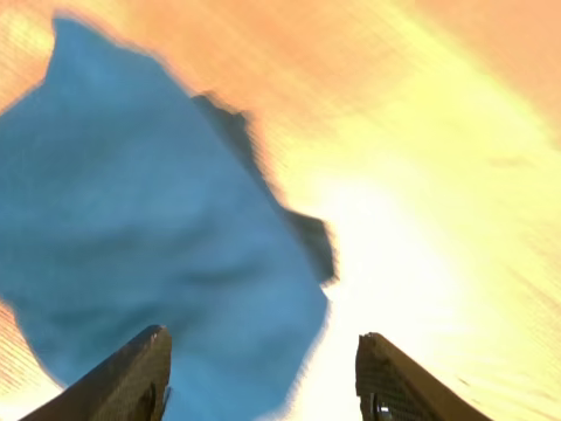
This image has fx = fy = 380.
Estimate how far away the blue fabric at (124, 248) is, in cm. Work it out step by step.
Actual span: about 23.5 cm
Edges: (24, 333), (234, 156)
Apparent span = sqrt((234 - 24)^2 + (333 - 156)^2) = 275 px
Depth = focal length * actual span / apparent span = 380 * 23.5 / 275 = 32.5 cm
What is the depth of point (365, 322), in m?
0.375
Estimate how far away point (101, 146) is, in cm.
33.6
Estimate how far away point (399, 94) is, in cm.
41.6
